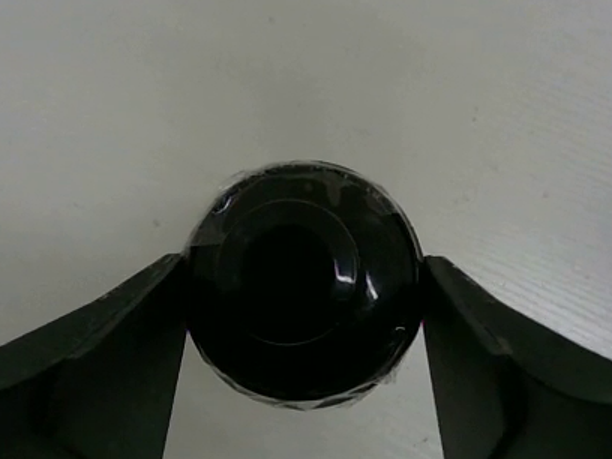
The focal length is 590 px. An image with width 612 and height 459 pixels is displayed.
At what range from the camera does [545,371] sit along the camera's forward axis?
0.248 feet

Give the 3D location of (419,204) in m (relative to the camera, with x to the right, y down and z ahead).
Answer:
(0.048, -0.011, 0.246)

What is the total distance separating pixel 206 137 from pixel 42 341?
174 mm

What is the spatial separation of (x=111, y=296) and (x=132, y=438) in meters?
0.027

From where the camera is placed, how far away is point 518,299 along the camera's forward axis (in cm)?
23.8

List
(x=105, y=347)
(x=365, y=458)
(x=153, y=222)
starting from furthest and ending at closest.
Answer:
1. (x=153, y=222)
2. (x=365, y=458)
3. (x=105, y=347)

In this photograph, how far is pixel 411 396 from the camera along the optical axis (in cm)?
23.4

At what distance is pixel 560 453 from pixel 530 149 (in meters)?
0.205

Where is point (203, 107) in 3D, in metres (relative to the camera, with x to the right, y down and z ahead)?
(-0.045, -0.054, 0.259)

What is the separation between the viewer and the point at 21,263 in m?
0.252

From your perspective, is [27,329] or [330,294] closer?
[330,294]

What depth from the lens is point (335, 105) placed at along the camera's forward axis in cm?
25.5

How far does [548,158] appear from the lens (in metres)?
0.246

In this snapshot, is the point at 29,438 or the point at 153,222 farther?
the point at 153,222

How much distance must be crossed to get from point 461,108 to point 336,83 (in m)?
0.056

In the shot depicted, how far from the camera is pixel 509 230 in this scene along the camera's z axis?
24.2 centimetres

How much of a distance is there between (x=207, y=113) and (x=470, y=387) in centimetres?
19.0

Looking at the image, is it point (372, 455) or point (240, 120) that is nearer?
point (372, 455)

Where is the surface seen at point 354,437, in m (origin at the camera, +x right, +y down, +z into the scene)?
(0.019, 0.081, 0.233)

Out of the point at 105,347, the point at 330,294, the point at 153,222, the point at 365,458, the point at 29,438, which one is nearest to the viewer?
the point at 29,438

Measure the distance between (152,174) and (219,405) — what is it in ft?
0.331

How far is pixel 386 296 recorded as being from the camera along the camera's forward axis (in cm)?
13.0

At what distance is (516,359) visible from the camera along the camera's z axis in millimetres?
81
